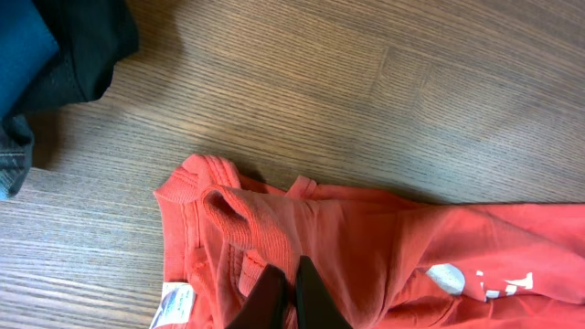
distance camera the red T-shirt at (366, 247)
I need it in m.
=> Approximately 0.220 m.
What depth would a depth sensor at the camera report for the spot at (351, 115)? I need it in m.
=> Approximately 0.216 m.
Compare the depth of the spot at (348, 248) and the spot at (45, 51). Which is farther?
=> The spot at (348, 248).
